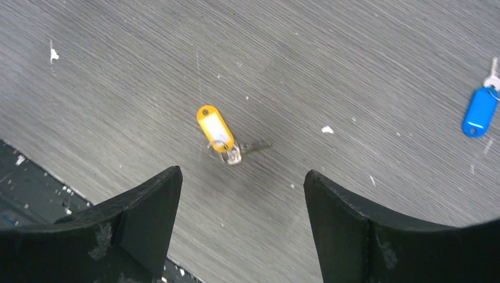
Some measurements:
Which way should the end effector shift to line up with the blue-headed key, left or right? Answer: right
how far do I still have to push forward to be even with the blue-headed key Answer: 10 cm
